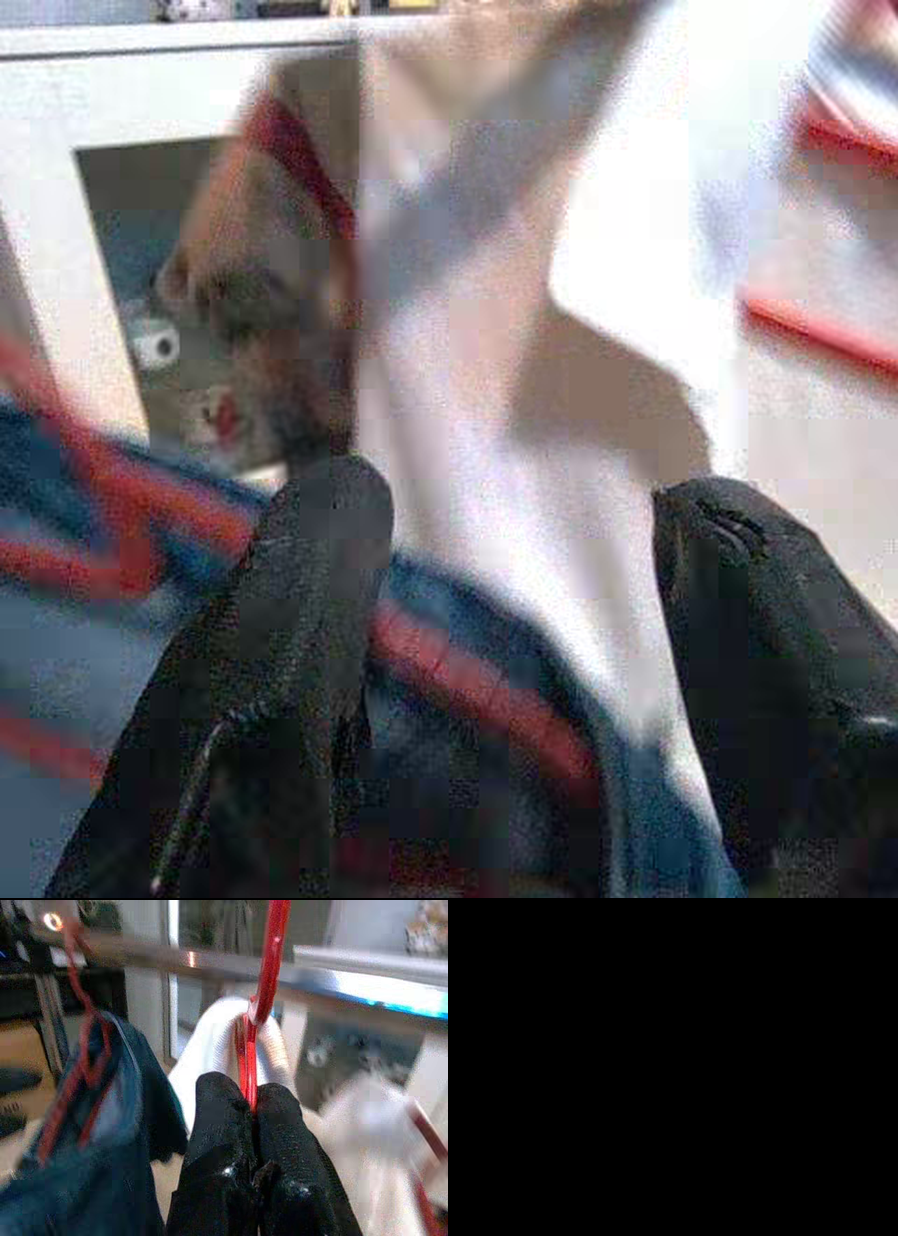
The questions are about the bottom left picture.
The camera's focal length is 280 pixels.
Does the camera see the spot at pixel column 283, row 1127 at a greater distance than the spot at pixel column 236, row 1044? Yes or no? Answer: no
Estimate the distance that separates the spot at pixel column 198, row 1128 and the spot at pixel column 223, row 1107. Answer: 0.9 cm
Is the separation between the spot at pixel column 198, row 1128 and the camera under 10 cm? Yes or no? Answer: yes
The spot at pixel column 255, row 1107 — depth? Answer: 8.0 cm
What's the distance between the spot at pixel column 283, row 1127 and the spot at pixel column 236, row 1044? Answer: 6.5 cm
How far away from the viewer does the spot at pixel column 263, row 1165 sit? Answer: 6.3 cm
